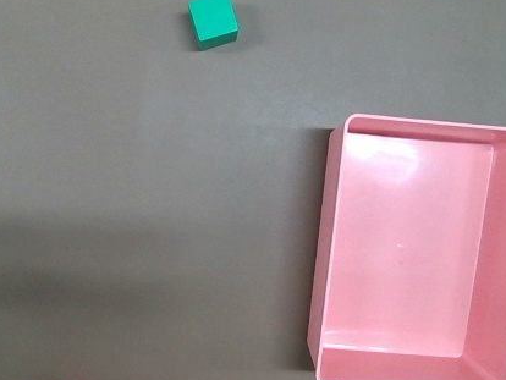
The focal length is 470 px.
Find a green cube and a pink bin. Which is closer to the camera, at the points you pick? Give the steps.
Green cube: at (212, 10), depth: about 55.4 cm
Pink bin: at (434, 204), depth: about 63.5 cm
Compare the depths: 55.4 < 63.5
Closer to the camera: green cube
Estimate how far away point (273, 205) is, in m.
0.635
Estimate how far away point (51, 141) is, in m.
0.622
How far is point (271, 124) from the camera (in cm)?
62.1
